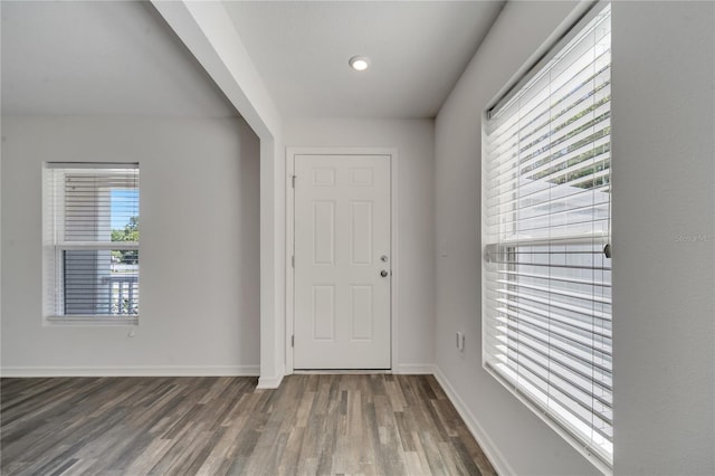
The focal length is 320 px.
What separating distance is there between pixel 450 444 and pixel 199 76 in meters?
2.88

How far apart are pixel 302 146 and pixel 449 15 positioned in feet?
5.44

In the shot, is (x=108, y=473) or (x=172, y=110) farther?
(x=172, y=110)

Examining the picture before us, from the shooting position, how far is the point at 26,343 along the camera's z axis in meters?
2.88

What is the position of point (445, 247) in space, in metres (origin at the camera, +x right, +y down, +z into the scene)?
(0.71, 0.08, 2.57)

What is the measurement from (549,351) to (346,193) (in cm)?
208

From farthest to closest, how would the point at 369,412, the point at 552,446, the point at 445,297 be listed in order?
the point at 445,297
the point at 369,412
the point at 552,446

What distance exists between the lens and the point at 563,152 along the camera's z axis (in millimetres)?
1189

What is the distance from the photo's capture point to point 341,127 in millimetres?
2943

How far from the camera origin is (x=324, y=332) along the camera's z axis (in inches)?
115

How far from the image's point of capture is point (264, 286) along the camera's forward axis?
105 inches

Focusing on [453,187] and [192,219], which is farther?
[192,219]

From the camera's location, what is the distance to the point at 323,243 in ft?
9.62

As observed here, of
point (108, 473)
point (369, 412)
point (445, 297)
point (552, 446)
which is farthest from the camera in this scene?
point (445, 297)

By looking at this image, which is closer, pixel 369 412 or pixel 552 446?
pixel 552 446

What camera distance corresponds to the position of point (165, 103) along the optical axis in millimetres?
2666

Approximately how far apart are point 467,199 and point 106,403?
2979 mm

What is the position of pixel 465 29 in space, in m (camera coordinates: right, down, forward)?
(0.59, -1.14, 1.75)

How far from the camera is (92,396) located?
249 cm

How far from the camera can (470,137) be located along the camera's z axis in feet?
6.63

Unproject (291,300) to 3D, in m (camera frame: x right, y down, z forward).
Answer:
(-0.61, 0.57, 2.91)

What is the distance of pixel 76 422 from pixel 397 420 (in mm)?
2106

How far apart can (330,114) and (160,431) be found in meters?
2.66
